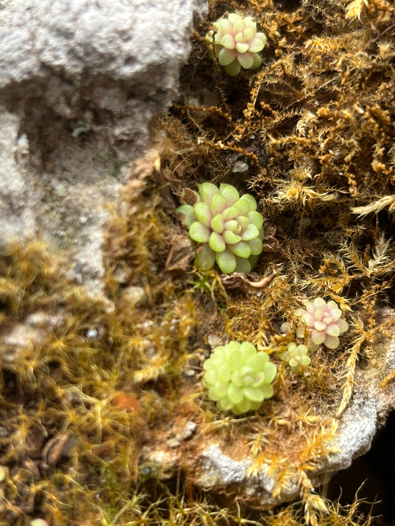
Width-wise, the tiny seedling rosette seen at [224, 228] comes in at 1.2cm.
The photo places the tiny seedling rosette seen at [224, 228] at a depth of 9.9cm.
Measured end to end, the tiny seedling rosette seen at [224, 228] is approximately 1.7cm.
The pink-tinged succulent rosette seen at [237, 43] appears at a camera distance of 9.8cm.
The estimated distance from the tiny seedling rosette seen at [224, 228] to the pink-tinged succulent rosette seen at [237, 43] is 3.2cm.
